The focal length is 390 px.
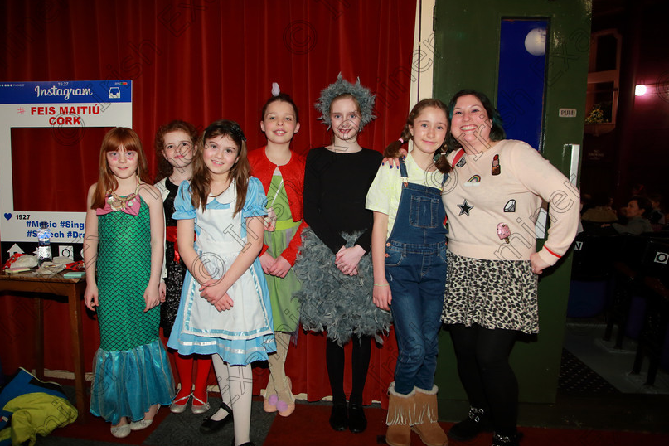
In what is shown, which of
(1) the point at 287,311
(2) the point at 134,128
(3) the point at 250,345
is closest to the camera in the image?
(3) the point at 250,345

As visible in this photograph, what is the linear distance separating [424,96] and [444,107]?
56 cm

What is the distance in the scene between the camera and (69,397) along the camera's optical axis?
2.67 meters

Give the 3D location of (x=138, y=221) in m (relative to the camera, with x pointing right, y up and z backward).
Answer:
(-1.10, 0.01, -2.19)

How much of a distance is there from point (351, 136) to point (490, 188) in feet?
2.60

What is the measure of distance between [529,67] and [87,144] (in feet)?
9.90

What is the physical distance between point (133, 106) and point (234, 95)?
734mm

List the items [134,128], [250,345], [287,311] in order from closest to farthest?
[250,345], [287,311], [134,128]

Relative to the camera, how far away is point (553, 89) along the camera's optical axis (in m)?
2.43

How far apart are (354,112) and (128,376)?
195 cm

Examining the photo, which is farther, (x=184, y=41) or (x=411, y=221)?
(x=184, y=41)

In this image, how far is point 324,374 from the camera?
2703 mm

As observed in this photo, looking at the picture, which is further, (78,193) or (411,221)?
(78,193)

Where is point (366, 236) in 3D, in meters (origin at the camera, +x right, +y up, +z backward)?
(0.18, -0.07, -2.15)

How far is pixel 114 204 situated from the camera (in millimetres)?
2164

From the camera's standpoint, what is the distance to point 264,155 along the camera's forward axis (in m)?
2.33

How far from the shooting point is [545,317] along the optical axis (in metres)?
2.55

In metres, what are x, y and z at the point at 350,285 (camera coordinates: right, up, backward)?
(0.09, -0.34, -2.14)

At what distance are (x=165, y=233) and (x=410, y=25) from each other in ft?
6.45

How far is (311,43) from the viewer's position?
253 cm

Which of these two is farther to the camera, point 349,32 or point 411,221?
point 349,32

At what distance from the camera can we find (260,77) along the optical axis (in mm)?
2587

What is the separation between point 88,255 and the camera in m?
2.24
